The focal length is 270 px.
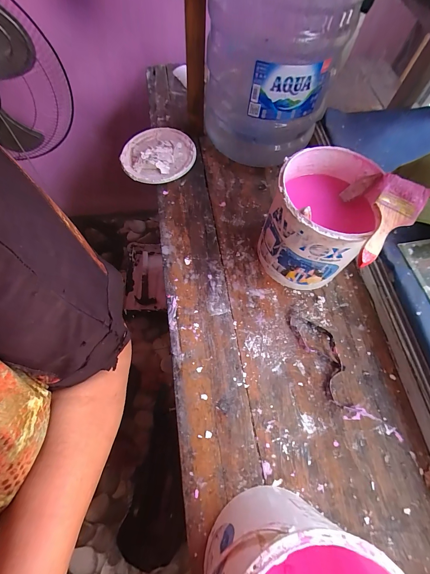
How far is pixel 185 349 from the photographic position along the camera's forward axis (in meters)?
0.469

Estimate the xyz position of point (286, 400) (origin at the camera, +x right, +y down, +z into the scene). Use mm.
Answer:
(117, 185, 443)

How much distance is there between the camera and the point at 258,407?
1.435 ft

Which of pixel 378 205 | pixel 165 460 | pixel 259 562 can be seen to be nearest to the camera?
pixel 259 562

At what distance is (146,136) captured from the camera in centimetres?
65.5

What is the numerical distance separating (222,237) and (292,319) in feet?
0.714

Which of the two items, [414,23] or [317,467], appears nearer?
[317,467]

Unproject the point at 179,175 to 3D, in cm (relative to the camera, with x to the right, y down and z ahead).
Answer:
(-7.9, -24.9, 60.7)

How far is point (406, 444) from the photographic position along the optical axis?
16.76 inches

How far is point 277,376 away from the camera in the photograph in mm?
459

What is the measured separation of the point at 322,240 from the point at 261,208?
247mm

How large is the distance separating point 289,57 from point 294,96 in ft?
0.220

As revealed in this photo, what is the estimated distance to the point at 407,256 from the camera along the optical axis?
1.732 ft

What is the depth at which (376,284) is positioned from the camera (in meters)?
0.501

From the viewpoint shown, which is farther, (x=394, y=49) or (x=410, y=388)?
(x=394, y=49)

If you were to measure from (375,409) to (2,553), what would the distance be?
1.591 feet

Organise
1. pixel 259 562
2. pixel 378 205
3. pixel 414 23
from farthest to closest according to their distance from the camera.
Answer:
pixel 414 23 > pixel 378 205 > pixel 259 562

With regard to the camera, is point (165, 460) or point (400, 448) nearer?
point (400, 448)

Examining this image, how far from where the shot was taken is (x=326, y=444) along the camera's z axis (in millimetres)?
421

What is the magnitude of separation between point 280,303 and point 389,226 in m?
0.218

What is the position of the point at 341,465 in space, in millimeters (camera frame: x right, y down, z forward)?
(190, 269, 409)

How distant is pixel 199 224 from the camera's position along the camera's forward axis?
574 mm

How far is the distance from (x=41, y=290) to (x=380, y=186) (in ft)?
1.560
